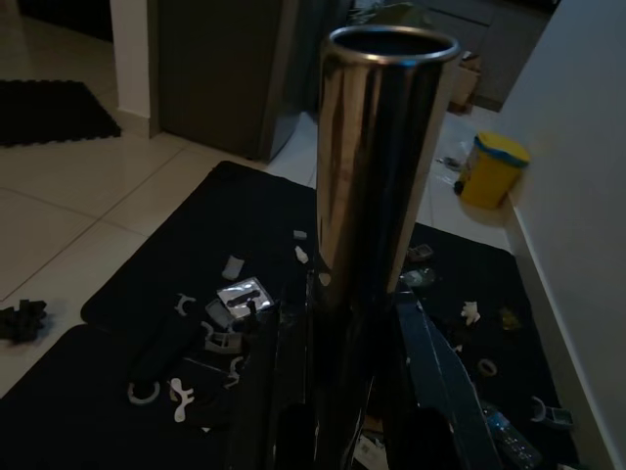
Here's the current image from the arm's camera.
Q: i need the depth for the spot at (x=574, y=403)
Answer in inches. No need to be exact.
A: I'd estimate 38 in.
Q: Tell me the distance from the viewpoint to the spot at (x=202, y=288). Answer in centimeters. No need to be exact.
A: 104 cm, roughly.
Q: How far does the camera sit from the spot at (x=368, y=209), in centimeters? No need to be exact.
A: Maybe 7 cm.
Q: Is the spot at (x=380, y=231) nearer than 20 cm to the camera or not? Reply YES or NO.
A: YES
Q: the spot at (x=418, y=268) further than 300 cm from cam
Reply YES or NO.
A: NO
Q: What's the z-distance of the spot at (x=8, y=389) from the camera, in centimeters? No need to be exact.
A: Estimated at 77 cm.
